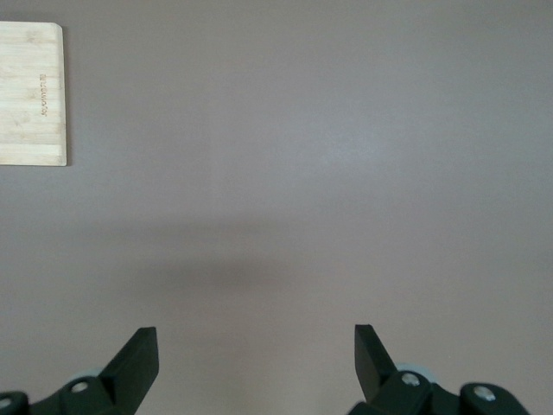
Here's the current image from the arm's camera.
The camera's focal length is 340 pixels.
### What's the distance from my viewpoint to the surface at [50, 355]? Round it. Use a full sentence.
The distance between the lens and the surface at [50, 355] is 63 centimetres.

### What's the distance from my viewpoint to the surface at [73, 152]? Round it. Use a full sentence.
The distance between the lens and the surface at [73, 152] is 60 centimetres.

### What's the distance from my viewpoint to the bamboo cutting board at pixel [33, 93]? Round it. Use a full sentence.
The distance between the lens and the bamboo cutting board at pixel [33, 93] is 58 centimetres.

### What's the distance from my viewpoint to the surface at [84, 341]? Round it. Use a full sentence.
The distance between the lens and the surface at [84, 341] is 63 centimetres.

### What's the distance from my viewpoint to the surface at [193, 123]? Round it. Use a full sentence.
The distance between the lens and the surface at [193, 123] is 58 centimetres.

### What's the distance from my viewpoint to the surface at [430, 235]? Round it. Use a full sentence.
The distance between the lens and the surface at [430, 235] is 59 centimetres.

